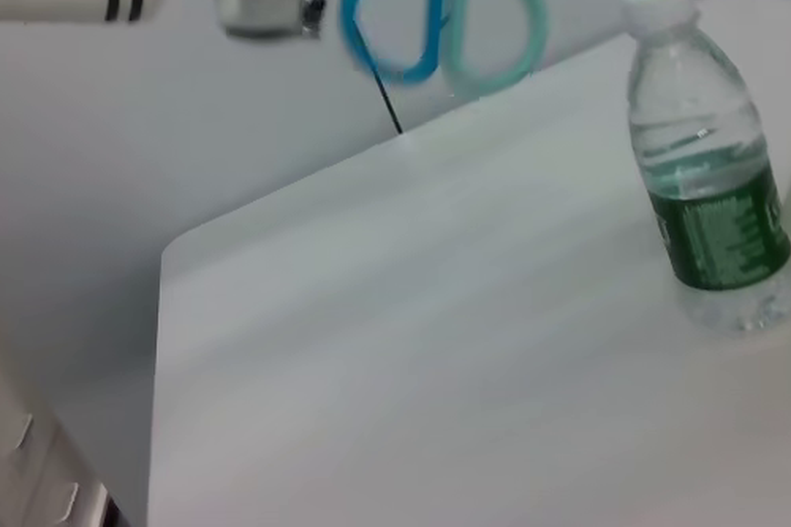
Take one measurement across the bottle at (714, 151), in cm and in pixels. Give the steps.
Actual size ≈ 5.8 cm
Edges: (641, 172), (764, 137)
Apparent size = √((764 - 641)² + (172 - 137)²) = 128 px
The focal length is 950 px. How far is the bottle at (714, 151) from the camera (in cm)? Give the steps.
Depth = focal length · actual size / apparent size = 950 · 5.8 / 128 = 43.0 cm
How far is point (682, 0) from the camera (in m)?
0.420
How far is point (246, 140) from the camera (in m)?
0.858
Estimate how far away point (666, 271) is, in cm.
54.4
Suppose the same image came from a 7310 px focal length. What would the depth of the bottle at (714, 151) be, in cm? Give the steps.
Depth = focal length · actual size / apparent size = 7310 · 5.8 / 128 = 331.2 cm
